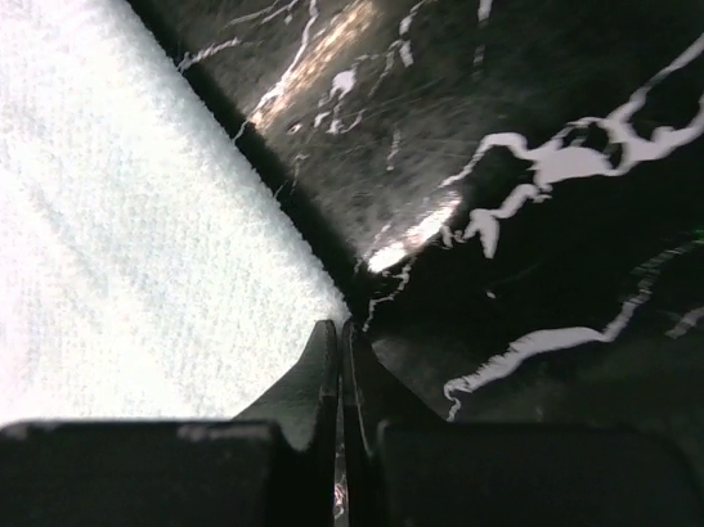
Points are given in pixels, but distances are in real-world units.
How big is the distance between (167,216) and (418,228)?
0.086 meters

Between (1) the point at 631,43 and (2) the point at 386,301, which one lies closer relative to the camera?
(1) the point at 631,43

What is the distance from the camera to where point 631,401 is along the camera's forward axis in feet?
0.449

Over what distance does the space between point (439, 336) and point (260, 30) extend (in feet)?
0.346

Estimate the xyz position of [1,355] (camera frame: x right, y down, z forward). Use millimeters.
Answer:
(-158, 42, 223)

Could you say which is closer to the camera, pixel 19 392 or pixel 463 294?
pixel 463 294

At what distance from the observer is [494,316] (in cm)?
14.5

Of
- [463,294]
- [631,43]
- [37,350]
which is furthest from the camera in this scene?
[37,350]

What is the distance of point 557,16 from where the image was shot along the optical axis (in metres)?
0.120

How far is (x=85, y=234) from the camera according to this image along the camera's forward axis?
185mm

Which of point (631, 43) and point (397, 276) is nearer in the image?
point (631, 43)

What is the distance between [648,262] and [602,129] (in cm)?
3.5

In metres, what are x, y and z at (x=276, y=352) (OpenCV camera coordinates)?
(-0.025, 0.030, 0.168)

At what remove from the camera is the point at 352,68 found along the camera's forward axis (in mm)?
141

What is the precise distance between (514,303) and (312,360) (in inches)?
2.50

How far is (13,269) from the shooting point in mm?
204

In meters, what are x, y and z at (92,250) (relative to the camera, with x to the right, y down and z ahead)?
(-0.097, -0.005, 0.186)

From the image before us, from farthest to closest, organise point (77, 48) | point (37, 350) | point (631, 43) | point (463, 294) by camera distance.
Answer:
point (37, 350) > point (77, 48) > point (463, 294) > point (631, 43)

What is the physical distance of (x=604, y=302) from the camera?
0.133 meters

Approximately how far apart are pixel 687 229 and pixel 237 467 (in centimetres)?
12.7

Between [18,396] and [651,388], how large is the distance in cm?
25.3

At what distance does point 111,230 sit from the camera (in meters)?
0.181

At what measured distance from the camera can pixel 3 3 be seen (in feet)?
0.569
